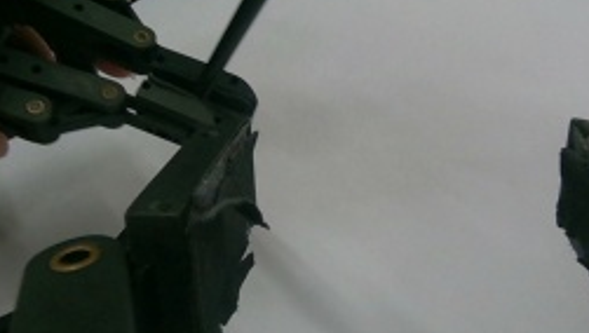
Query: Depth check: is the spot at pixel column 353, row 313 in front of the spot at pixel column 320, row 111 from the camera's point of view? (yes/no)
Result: Yes
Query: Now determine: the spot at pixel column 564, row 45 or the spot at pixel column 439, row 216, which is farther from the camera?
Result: Of the two, the spot at pixel column 564, row 45 and the spot at pixel column 439, row 216, the farther is the spot at pixel column 564, row 45.
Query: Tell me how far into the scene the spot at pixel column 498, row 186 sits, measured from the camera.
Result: In this image, the depth of the spot at pixel column 498, row 186 is roughly 21.1cm.
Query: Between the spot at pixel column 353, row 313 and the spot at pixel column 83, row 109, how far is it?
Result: The distance of the spot at pixel column 83, row 109 from the spot at pixel column 353, row 313 is about 12.3cm.
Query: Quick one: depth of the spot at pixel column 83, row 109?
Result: Along the camera's viewing axis, the spot at pixel column 83, row 109 is 18.1cm out.
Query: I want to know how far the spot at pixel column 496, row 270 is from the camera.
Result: From where the picture was taken, the spot at pixel column 496, row 270 is about 18.8cm away.
